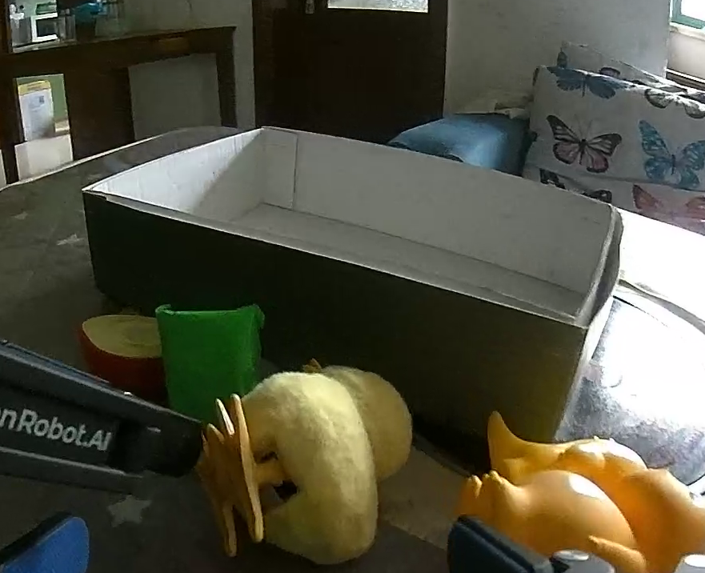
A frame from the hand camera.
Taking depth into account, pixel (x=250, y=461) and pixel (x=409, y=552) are 7.2 centimeters apart.
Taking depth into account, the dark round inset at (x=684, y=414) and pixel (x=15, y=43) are 469.6 centimeters apart.
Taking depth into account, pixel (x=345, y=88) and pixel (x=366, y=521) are 246.9 centimeters apart.
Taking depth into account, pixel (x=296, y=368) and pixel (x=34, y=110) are 416.4 centimeters apart.
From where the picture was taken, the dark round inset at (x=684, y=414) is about 29.0 centimeters away.
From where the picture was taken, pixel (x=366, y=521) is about 18.2 centimeters away.
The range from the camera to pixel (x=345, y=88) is 247.0 centimeters.
